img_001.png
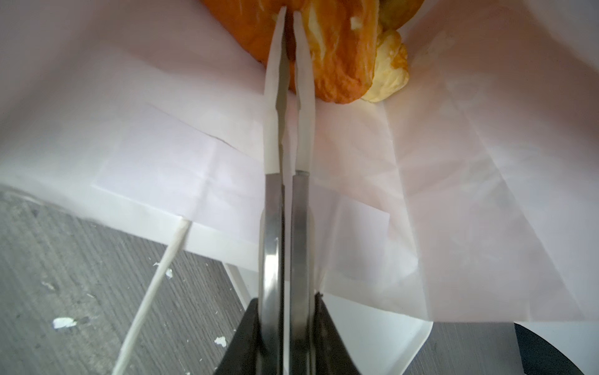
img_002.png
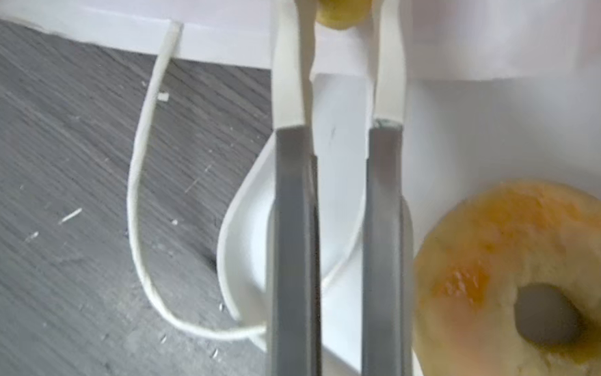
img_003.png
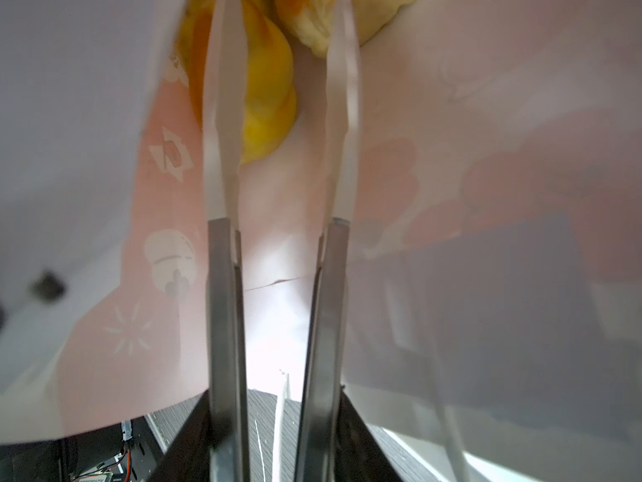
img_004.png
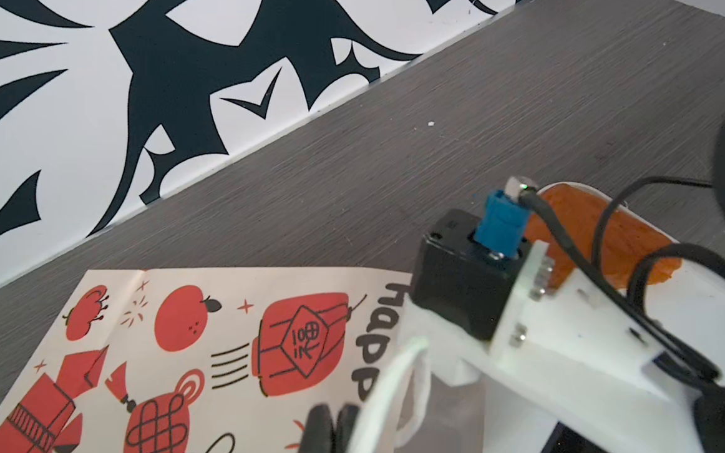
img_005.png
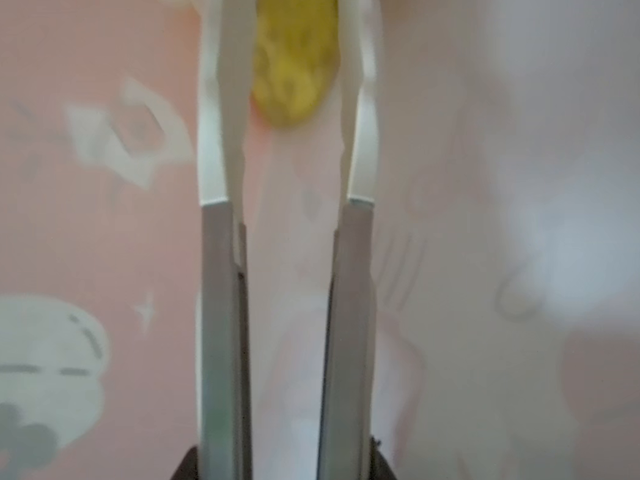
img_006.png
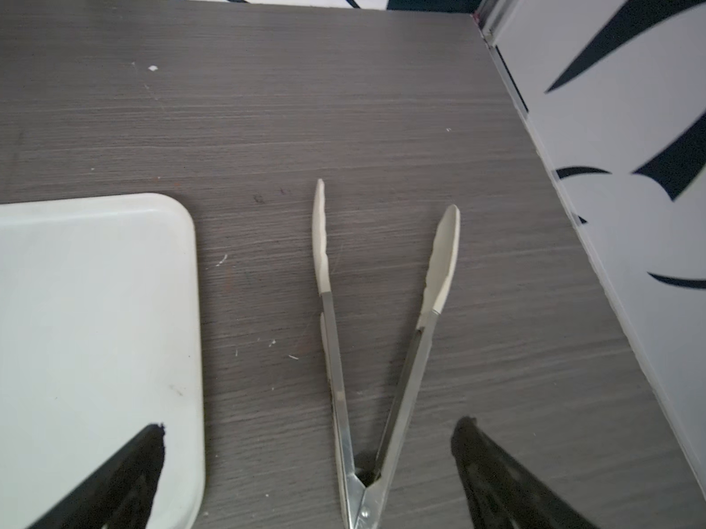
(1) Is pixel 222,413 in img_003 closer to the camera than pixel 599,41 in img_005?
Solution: Yes
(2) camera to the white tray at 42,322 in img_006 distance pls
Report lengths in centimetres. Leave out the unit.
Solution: 17.3
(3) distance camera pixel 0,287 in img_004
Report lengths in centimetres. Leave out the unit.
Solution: 45.8
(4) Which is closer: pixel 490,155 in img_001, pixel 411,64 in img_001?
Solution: pixel 490,155 in img_001
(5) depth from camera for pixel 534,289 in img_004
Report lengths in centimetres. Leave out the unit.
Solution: 13.7
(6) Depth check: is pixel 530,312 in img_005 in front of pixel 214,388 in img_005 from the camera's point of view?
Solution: No
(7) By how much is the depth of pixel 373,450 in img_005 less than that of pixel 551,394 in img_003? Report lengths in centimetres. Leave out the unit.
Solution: 4.6
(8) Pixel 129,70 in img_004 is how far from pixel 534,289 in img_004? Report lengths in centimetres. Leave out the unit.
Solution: 44.1
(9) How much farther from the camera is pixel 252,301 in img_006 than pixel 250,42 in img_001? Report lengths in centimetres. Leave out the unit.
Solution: 9.2
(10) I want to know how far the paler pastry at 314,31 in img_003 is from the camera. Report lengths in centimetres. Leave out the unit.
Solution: 14.1
